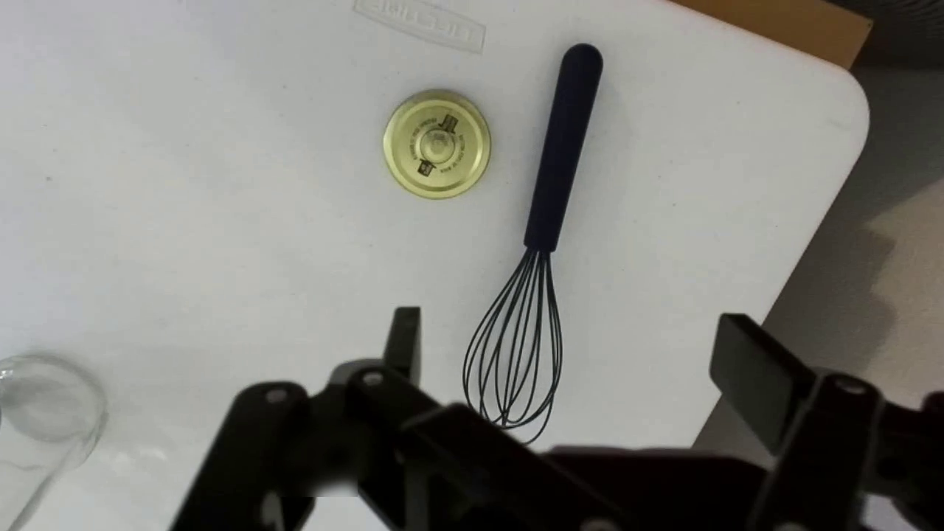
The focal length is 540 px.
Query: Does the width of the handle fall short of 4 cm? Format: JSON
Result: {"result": true}
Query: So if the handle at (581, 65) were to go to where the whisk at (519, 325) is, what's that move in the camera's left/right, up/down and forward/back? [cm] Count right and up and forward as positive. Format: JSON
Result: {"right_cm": -2.9, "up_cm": -15.8, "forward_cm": 7.5}
